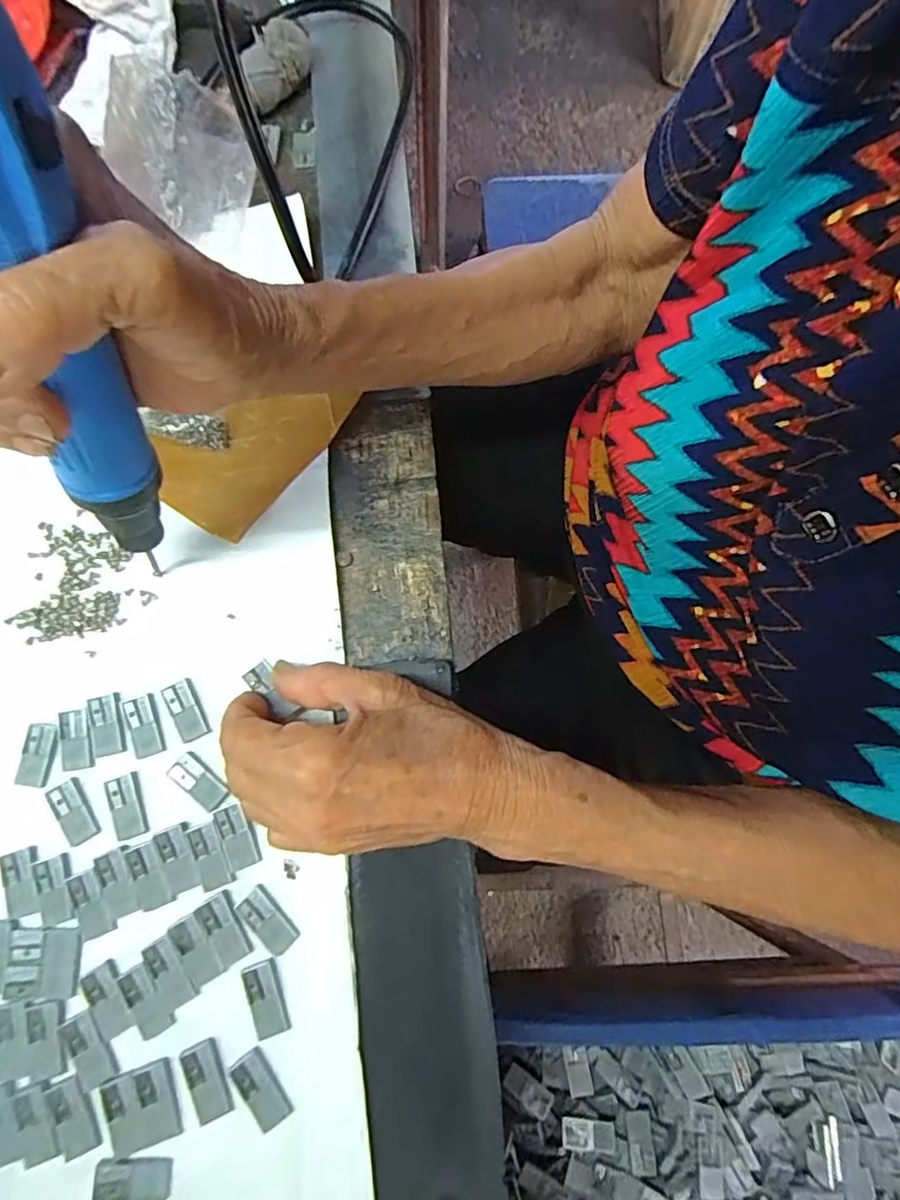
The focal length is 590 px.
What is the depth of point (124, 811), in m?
0.26
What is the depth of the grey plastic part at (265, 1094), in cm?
23.4
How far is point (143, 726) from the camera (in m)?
0.27
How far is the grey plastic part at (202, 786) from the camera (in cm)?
26.4
